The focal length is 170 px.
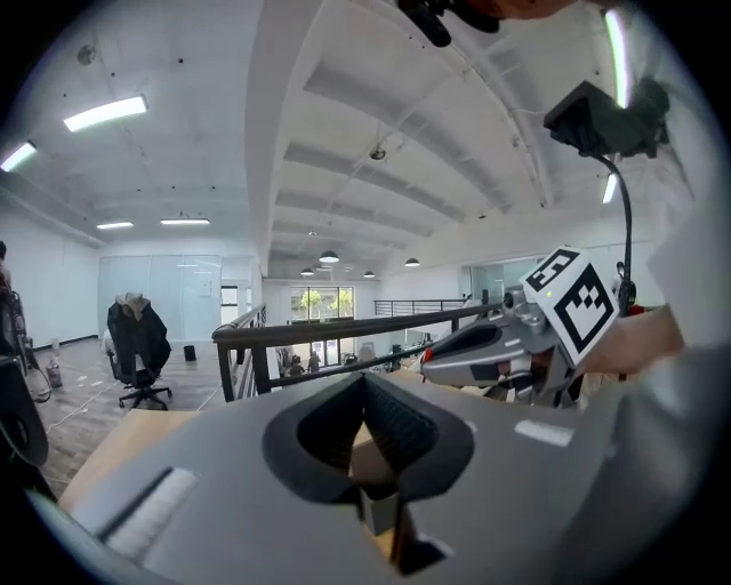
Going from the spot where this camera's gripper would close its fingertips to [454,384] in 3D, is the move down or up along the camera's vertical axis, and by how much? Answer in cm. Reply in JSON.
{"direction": "down", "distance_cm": 3.6}

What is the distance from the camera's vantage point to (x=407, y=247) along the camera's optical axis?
628.0cm

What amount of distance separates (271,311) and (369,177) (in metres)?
5.229

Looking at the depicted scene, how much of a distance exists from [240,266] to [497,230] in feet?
24.180

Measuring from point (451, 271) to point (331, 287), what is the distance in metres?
4.144

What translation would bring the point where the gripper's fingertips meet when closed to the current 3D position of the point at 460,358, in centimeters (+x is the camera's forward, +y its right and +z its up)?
(2.8, 8.2, -0.9)

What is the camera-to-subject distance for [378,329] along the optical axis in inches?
35.33

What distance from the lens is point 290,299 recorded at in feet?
19.195

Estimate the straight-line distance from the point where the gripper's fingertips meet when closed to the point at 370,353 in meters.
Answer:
7.362

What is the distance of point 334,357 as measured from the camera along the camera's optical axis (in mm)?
6705

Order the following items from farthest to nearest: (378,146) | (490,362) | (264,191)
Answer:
(378,146) > (264,191) > (490,362)

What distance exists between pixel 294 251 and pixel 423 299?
4.791 meters

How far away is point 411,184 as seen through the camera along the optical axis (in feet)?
11.180

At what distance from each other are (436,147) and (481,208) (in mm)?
2982

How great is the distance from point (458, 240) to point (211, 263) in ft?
23.437

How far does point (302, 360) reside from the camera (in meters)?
6.320

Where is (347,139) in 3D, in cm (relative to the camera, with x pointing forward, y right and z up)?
(222.2, -21.9, 238.4)

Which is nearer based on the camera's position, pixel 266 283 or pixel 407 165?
pixel 407 165

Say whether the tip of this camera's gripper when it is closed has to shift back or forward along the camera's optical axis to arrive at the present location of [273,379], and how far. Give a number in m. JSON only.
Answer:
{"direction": "forward", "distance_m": 0.530}

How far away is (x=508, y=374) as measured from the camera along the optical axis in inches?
4.38

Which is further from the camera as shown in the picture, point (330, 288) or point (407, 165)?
point (330, 288)

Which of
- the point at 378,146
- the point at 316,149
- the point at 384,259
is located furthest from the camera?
the point at 384,259

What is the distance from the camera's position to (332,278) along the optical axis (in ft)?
19.935

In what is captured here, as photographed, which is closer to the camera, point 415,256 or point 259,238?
point 259,238

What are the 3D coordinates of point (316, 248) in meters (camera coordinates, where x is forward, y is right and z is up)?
(5.909, -1.581, 1.472)

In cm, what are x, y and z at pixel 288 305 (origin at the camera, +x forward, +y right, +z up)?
(587.3, -261.4, -56.1)

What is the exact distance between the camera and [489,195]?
317.3 centimetres
